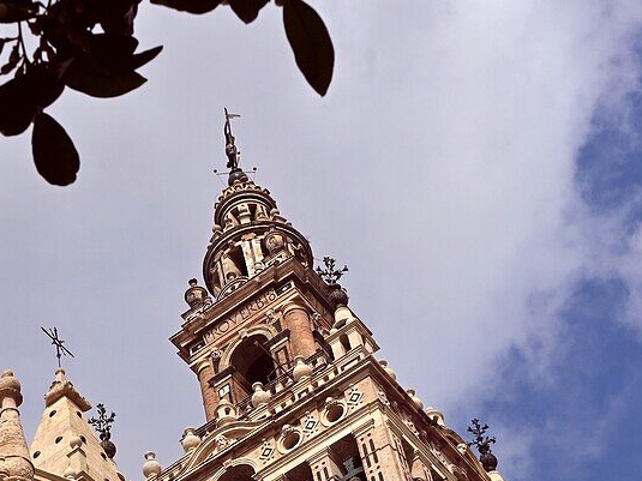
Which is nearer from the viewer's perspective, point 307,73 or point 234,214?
point 307,73

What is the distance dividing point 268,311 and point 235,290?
5.57ft

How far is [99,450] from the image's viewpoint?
17.9m

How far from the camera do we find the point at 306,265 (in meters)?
50.2

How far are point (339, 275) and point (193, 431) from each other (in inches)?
404

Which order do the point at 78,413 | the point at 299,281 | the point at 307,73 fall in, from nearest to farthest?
the point at 307,73, the point at 78,413, the point at 299,281

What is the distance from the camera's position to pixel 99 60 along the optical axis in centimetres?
410

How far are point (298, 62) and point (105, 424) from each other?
163ft

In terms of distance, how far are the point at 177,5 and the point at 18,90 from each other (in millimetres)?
496

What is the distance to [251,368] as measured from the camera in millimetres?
46795

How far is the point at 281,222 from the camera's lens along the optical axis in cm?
5288

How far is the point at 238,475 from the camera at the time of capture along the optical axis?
40325 mm

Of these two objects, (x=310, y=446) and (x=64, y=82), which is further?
(x=310, y=446)

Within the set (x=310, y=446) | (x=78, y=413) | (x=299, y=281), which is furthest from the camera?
(x=299, y=281)

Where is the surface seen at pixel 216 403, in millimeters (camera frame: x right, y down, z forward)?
(-3164, 4954, 45061)

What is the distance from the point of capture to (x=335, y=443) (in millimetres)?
38603

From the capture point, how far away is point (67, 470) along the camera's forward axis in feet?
55.5

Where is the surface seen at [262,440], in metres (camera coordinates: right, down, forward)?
(-1.59, 5.42, 40.19)

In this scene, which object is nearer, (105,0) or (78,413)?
(105,0)

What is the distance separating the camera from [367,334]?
137 ft

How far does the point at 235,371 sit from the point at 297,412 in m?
6.29

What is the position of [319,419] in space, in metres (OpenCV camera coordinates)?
(-0.03, 4.77, 39.70)

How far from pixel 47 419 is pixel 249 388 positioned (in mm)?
28352
